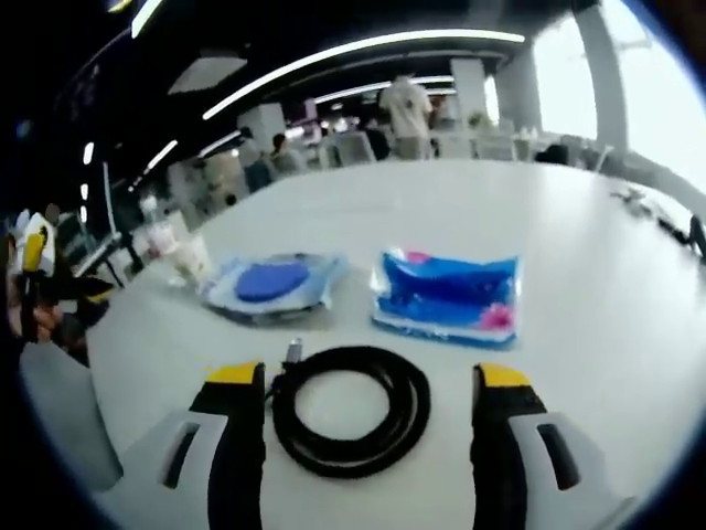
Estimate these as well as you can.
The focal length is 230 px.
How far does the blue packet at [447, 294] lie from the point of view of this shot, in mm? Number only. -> 201
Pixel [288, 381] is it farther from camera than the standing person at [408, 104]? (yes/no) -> no
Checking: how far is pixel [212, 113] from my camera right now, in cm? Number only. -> 339.0
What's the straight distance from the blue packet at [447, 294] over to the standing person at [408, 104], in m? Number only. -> 2.547
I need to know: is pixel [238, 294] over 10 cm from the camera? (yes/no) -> yes
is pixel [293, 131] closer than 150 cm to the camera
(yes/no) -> no
